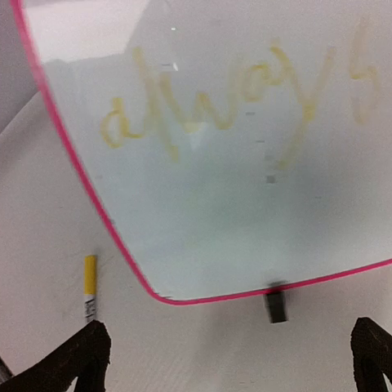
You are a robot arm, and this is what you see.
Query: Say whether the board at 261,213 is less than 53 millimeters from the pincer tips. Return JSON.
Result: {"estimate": false}
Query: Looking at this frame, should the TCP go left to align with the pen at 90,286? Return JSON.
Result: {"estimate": true}
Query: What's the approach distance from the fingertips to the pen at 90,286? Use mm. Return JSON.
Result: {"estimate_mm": 130}
